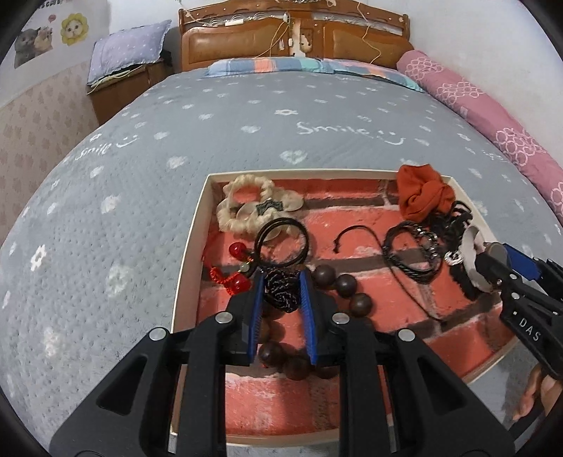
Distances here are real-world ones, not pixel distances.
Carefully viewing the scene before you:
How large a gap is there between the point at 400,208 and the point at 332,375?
18.9 cm

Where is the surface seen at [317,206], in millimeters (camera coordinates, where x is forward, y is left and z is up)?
(237, -40, 20)

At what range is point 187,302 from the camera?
14.3cm

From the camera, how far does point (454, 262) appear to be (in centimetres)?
17.0

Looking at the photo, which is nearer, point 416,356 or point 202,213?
point 416,356

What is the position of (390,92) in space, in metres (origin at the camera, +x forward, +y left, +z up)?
(0.762, -0.491, 0.596)

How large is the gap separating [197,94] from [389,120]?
634 mm

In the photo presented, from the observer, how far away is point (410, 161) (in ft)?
1.079

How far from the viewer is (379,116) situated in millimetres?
489

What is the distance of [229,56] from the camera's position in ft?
3.685

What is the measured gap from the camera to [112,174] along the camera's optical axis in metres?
0.296

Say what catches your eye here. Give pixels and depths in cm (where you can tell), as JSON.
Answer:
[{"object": "shallow white tray", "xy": [192, 246], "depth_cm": 16.7}, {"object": "red bead charm", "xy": [236, 251], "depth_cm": 18.4}, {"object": "black braided cord knot", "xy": [282, 288]}, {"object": "brown wooden bead bracelet", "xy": [343, 283]}]

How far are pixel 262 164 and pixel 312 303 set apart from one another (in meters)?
0.250

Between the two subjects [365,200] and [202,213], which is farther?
[365,200]

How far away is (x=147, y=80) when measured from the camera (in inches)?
38.92

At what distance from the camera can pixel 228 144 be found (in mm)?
350

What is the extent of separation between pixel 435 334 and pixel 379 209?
0.152m

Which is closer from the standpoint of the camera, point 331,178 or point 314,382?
point 314,382
